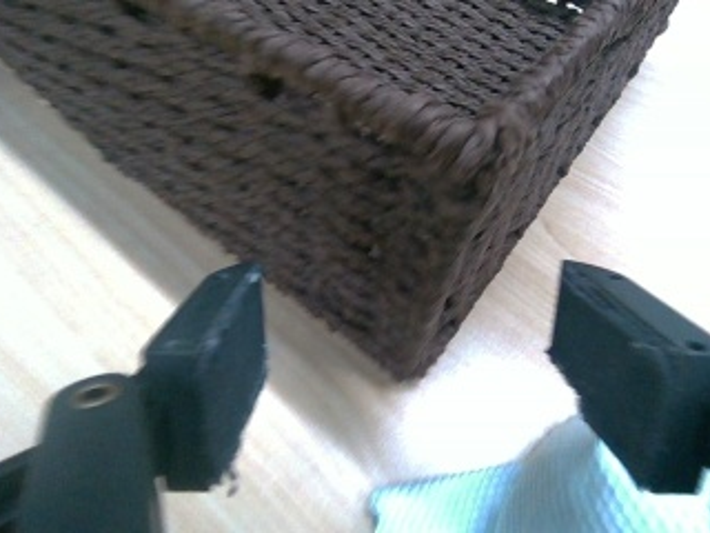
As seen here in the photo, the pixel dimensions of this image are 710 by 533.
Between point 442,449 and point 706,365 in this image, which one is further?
point 442,449

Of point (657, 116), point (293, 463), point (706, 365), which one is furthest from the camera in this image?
point (657, 116)

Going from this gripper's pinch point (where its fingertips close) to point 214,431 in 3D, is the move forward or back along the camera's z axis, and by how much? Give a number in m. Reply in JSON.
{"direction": "back", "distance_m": 0.041}

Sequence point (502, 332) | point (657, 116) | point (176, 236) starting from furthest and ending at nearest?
point (657, 116) → point (176, 236) → point (502, 332)

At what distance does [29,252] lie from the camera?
8.76 inches

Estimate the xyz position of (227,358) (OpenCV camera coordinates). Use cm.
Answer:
(-2.0, 1.4, 7.6)

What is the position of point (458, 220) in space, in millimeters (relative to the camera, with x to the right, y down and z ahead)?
(25, -11, 115)

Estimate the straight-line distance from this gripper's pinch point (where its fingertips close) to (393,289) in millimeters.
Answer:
40

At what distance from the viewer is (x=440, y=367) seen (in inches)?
7.60

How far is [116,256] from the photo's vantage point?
0.221 meters

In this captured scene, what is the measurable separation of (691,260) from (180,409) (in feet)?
0.767

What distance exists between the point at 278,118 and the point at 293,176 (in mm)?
20

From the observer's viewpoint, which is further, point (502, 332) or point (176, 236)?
point (176, 236)

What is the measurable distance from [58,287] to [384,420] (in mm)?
152

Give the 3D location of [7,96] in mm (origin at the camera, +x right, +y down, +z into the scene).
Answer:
(-195, -96, 274)

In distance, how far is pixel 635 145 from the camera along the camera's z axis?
25.2cm

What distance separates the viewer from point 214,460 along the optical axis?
0.230ft

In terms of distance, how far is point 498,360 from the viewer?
194 millimetres

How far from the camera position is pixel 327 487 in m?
0.172

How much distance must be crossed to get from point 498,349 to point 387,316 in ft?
0.197

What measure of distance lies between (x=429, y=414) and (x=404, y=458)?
0.019 meters

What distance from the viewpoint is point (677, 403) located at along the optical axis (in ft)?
0.220

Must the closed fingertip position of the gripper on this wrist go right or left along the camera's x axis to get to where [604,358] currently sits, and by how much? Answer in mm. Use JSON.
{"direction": "right", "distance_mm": 31}

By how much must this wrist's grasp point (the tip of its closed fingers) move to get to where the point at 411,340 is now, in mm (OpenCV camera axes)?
(8, 19, 52)

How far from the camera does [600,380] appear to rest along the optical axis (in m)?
0.083

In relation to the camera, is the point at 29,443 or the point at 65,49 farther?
the point at 65,49

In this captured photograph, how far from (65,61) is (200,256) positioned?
10.4 centimetres
